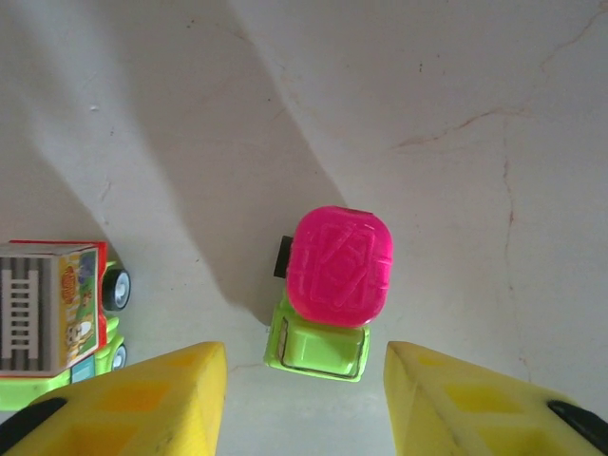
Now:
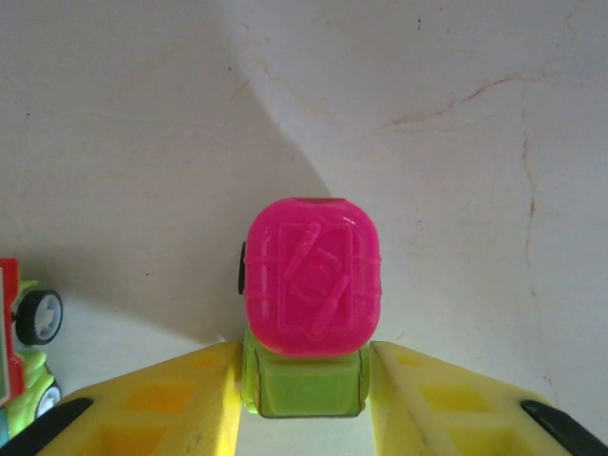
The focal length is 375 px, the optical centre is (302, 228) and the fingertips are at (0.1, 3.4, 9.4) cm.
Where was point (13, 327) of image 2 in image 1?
[100, 294]
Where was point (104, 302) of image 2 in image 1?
[163, 281]
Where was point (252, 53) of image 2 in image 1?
[286, 88]
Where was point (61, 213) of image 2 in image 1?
[133, 209]
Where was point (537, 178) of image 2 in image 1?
[515, 193]
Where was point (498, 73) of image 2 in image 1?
[484, 107]
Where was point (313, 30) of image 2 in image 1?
[335, 71]
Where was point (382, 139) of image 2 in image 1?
[389, 158]
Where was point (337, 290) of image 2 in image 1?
[357, 277]
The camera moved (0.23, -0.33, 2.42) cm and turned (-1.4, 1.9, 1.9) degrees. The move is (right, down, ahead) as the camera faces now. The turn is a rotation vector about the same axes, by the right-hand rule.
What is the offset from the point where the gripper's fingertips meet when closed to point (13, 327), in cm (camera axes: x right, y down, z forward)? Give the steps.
Same point in image 1: (100, 294)
Lens distortion: small
With the camera's turn undone = (100, 294) rotated by (1.4, -1.9, -1.9) degrees = (87, 293)
Disparity in x = 87 - 13 = 74 px
Pixels from centre = 87 - 302 = -215 px
Depth = (focal length * move right - pixels from centre * move ahead) / disparity = (375 * 0.23 - (-215) * 2.42) / 74 = (86.25 - (-520.3)) / 74 = 606.55 / 74 = 8.2 cm
Right of the camera = (x - centre x) * depth / focal length = (13 - 302) * 8.2 / 375 = -6.3 cm
Down from the camera = (y - centre y) * depth / focal length = (327 - 228) * 8.2 / 375 = 2.2 cm
From the fingertips = (right, down, depth) - fingertips = (-6.3, 2.2, 8.2) - (0.1, 3.4, 9.4) = (-6.4, -1.2, -1.2) cm
Would the fingertips close on that exact spot? no
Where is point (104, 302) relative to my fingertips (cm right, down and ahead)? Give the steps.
Same point in image 1: (163, 281)
Lens distortion: small
With the camera's turn undone = (163, 281) rotated by (1.4, -1.9, -1.9) degrees = (151, 277)
Disparity in x = 151 - 104 = 47 px
Pixels from centre = 151 - 302 = -151 px
Depth = (focal length * move right - pixels from centre * move ahead) / disparity = (375 * 0.23 - (-151) * 2.42) / 47 = (86.25 - (-365.42)) / 47 = 451.67 / 47 = 9.6 cm
Right of the camera = (x - centre x) * depth / focal length = (104 - 302) * 9.6 / 375 = -5.1 cm
Down from the camera = (y - centre y) * depth / focal length = (302 - 228) * 9.6 / 375 = 1.9 cm
From the fingertips = (right, down, depth) - fingertips = (-5.1, 1.9, 9.6) - (0.1, 3.4, 9.4) = (-5.2, -1.5, 0.2) cm
Would the fingertips close on that exact spot? no
